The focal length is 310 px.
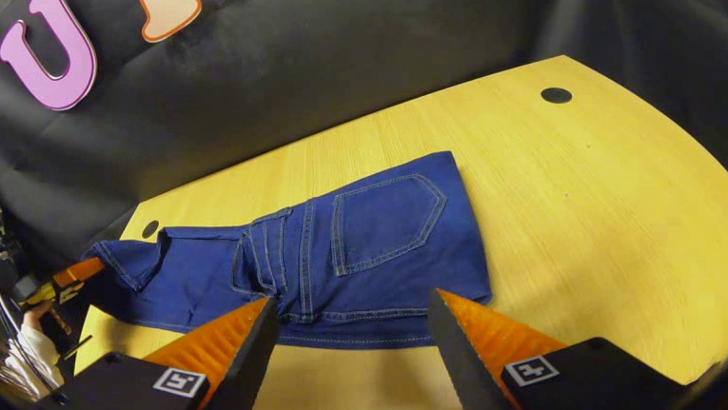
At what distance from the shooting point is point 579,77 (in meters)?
0.440

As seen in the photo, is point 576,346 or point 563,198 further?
point 563,198

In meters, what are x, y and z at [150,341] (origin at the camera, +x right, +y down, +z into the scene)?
(-0.311, 0.248, 0.334)

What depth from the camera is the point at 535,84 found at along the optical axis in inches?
18.72

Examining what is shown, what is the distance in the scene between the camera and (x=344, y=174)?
49.0 cm

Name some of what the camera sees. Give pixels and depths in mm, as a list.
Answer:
- yellow table [596, 221]: 274 mm

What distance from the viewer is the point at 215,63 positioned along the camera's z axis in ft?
1.455

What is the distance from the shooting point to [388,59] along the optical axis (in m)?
0.500

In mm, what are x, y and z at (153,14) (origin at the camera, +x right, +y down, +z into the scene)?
(-367, -362, 335)

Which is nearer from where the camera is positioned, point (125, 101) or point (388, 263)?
point (388, 263)

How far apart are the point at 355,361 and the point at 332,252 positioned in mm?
132

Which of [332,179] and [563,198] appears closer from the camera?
[563,198]

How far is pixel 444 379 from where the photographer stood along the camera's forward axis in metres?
0.226

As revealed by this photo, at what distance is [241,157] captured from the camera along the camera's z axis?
609 millimetres

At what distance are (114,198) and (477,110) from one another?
2.857 feet

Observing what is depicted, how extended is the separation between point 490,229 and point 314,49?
431 mm

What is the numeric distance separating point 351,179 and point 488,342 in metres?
0.396

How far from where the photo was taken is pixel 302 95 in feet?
1.741
